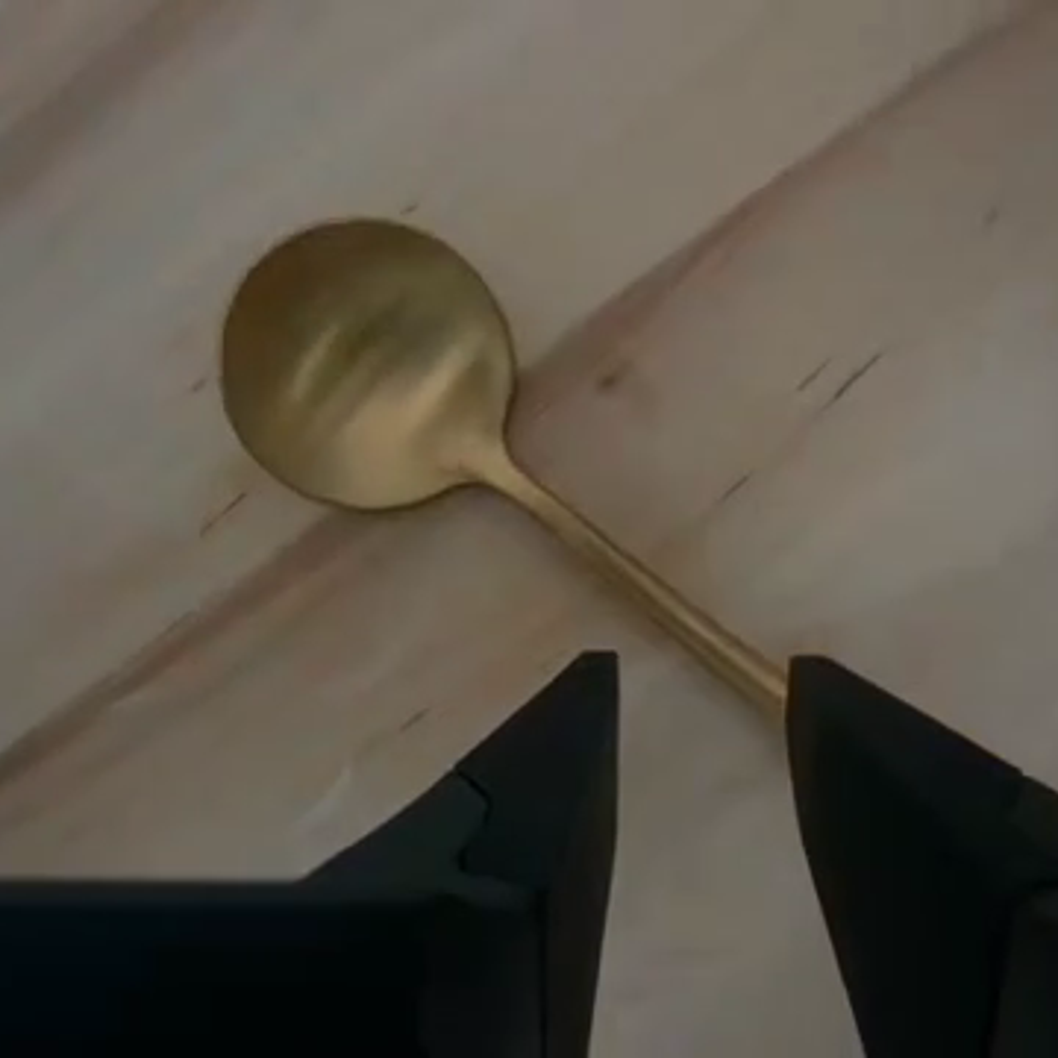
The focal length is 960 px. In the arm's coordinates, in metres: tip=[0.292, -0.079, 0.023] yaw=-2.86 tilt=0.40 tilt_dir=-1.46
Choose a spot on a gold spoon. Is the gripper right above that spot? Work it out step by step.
Gold spoon: at (374, 368)
Where the gripper would land: (684, 677)
Offset right in the picture ≈ -0.041 m
Offset up in the picture ≈ 0.041 m
Picture right, in the arm's axes = (cos(yaw), sin(yaw)) = (cos(-2.86), sin(-2.86)) = (-0.961, -0.278)
Picture up, in the arm's axes = (-sin(yaw), cos(yaw)) = (0.278, -0.961)
Move = offset right × picture right + offset up × picture up = -0.041 × (-0.961, -0.278) + 0.041 × (0.278, -0.961) = (0.051, -0.028) m
Goal = tip + move = (0.292, -0.079) + (0.051, -0.028) = (0.343, -0.107) m
Length of the move = √(0.051² + (-0.028)²) = 0.058 m
Lined up (within 0.02 m)? 0.058 ≥ 0.02, so no
